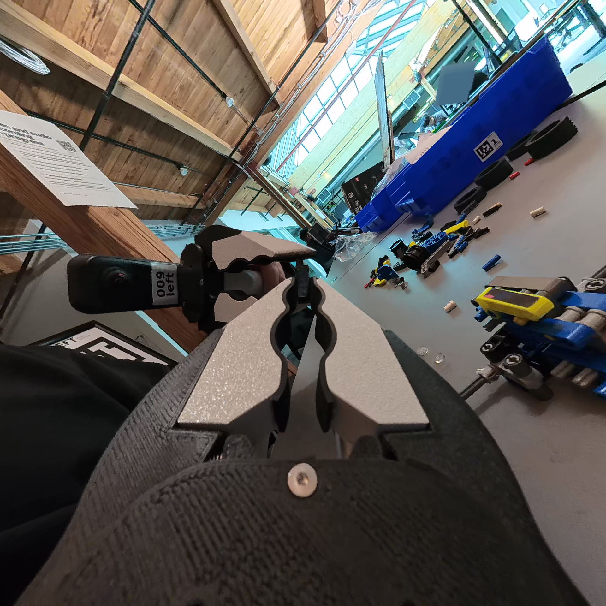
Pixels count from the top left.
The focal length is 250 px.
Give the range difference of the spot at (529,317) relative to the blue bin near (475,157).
-36.2 cm
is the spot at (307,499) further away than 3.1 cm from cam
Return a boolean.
True
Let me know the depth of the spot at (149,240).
94.2 cm
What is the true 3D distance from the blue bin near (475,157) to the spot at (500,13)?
559.6 cm
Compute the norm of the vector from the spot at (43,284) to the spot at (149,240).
339.4 cm
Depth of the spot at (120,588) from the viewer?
3.8 cm
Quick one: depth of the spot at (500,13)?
363.7 cm
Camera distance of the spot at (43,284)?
311.3 cm
